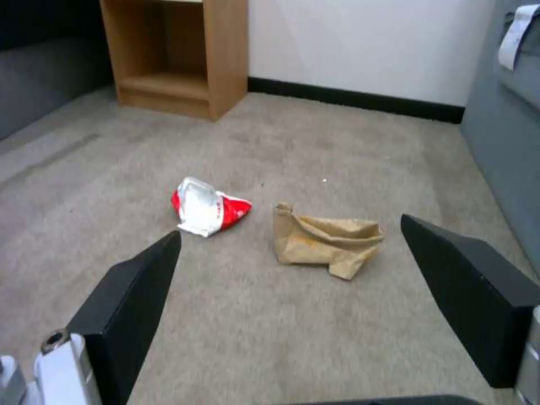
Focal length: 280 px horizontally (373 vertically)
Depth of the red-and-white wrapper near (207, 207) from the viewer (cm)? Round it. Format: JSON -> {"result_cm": 54}
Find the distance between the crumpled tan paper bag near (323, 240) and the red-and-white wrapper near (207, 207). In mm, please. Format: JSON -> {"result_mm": 225}
